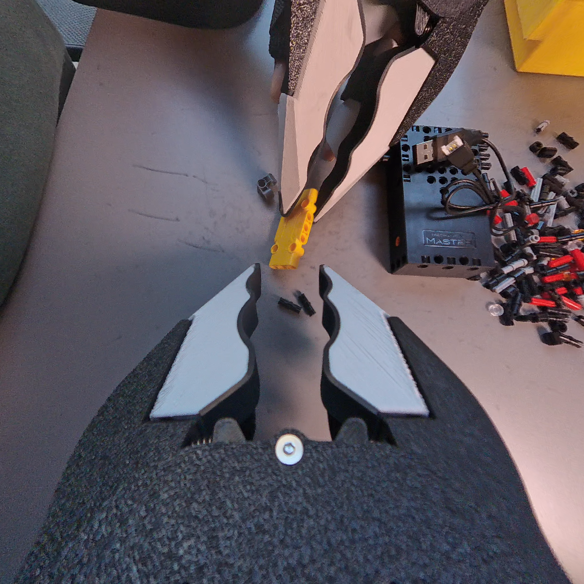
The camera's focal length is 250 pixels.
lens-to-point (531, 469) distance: 15 cm.
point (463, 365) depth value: 16 cm.
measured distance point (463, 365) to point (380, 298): 7 cm.
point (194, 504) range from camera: 4 cm.
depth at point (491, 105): 21 cm.
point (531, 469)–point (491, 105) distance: 28 cm.
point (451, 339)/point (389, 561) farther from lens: Point (451, 339).
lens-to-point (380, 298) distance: 17 cm.
